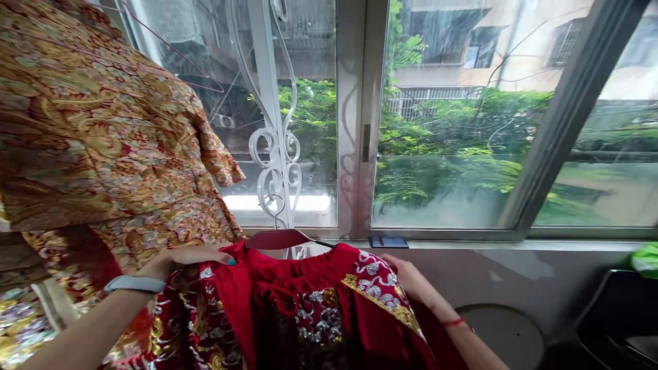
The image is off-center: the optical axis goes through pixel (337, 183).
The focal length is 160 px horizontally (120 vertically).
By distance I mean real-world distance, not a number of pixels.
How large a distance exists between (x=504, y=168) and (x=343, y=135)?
7.300 feet

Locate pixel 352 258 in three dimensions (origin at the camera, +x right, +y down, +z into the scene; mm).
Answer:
(26, 177, 292)

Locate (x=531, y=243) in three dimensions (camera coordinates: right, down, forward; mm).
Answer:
(956, 399, 815)

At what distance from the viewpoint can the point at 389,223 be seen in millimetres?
793

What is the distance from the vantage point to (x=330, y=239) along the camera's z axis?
0.829 m

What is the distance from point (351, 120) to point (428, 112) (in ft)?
20.303

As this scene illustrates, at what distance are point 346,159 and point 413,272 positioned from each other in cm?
50.7

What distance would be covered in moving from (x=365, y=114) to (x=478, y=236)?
93.4cm

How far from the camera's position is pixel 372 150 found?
648 millimetres

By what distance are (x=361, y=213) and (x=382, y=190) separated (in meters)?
1.929

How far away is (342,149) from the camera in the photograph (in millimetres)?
646

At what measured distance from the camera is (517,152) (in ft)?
8.173

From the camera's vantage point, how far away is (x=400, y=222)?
0.798m

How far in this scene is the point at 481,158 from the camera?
1.809 meters

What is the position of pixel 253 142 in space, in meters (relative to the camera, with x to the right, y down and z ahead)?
(-0.131, -0.084, 0.254)

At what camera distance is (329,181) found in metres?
0.729

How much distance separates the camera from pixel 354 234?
2.613 ft
